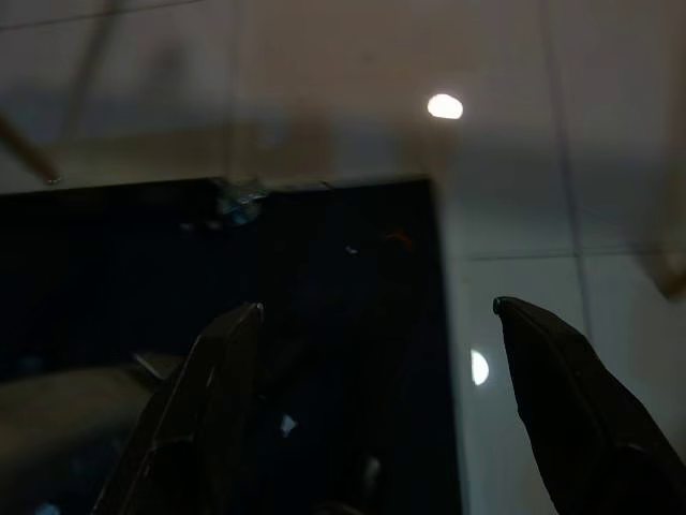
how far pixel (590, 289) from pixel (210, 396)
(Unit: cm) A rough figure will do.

~66cm

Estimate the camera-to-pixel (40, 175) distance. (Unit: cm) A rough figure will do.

~90cm

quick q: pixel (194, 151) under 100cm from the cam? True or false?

true

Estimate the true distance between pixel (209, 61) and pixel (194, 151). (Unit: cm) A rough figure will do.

~18cm

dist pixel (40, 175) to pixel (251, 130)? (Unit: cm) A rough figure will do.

~48cm

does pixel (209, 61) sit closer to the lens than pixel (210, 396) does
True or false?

false

